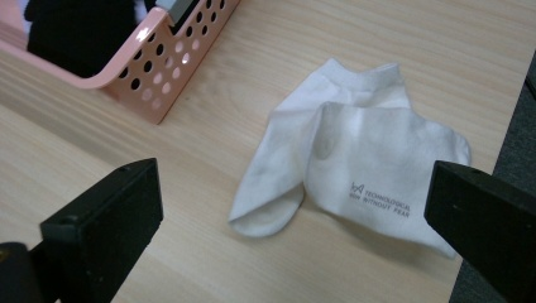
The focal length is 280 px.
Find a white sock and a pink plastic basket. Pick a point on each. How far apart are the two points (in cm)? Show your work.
White sock: at (377, 147), depth ≈ 17.5 cm
Pink plastic basket: at (148, 72), depth ≈ 19.0 cm
Difference across the image ≈ 16.1 cm
Depth difference = 19.0 − 17.5 = 1.5 cm
Total distance = √(difference across the image² + depth difference²) = √(16.1² + 1.5²) = 16.2 cm
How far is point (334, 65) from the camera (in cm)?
22.5
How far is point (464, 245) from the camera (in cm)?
7.8
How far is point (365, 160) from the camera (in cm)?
17.7
